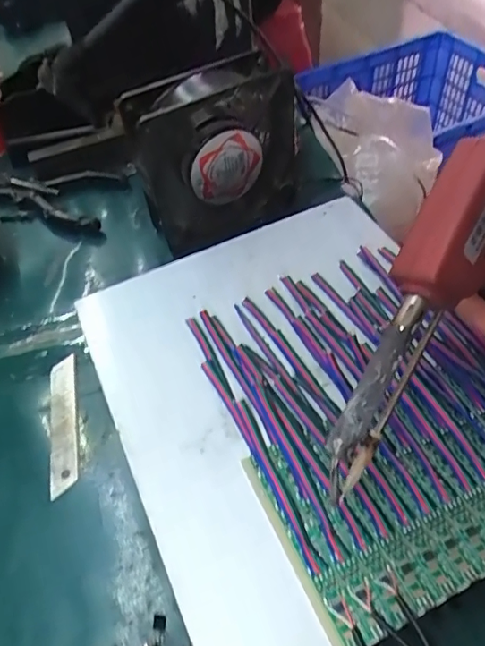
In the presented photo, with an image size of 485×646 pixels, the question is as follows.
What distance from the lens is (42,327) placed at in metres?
0.386

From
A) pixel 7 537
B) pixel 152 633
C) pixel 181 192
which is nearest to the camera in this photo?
pixel 152 633

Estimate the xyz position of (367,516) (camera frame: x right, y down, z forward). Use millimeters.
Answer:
(61, 94, 250)

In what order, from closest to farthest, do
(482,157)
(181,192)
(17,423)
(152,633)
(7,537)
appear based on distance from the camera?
(482,157)
(152,633)
(7,537)
(17,423)
(181,192)

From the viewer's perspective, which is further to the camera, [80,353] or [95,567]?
[80,353]

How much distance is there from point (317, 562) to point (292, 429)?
0.220 ft

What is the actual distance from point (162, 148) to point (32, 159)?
0.621 feet

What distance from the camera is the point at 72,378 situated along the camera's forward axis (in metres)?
0.354

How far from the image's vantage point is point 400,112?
94.5cm

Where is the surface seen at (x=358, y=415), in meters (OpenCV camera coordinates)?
(0.051, 0.041, 0.226)

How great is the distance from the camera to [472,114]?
1.352m

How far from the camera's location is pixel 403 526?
0.246m

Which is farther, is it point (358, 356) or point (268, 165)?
point (268, 165)

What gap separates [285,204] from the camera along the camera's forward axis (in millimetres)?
452

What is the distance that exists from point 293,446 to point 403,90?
4.867 feet

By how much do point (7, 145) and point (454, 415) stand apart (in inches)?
18.65

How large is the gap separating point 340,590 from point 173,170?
29.4cm

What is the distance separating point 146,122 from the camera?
0.338m

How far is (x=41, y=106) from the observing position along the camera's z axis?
0.486 meters

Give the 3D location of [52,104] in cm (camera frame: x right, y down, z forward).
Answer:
(-18.0, -20.8, 48.6)

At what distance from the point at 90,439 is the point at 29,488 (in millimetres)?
45

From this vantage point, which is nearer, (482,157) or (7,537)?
(482,157)

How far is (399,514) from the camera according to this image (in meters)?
0.249
